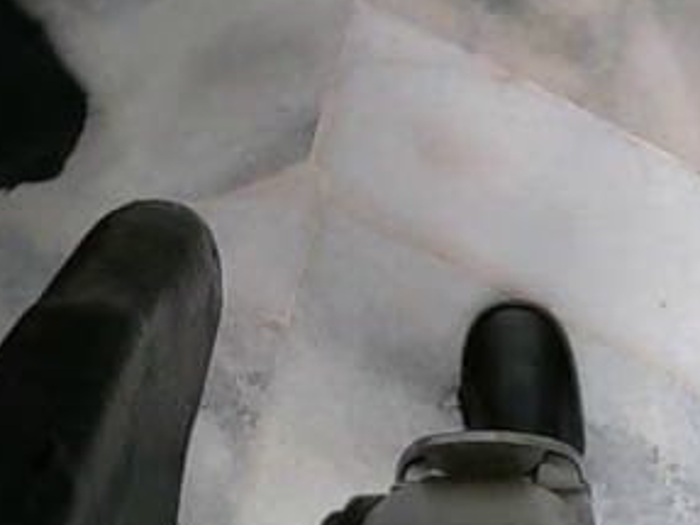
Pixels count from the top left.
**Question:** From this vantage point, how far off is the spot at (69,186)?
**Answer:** 0.676 m.

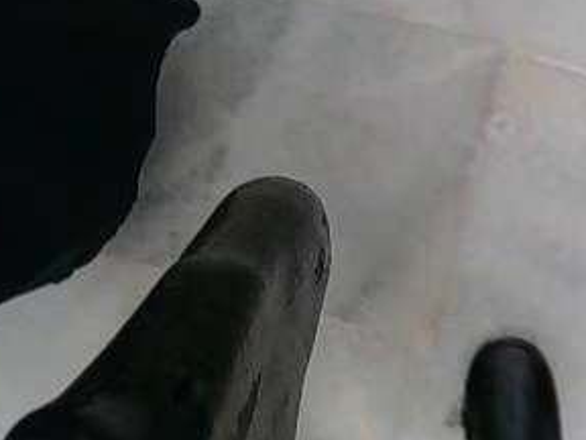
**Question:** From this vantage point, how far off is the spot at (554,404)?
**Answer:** 0.611 m.

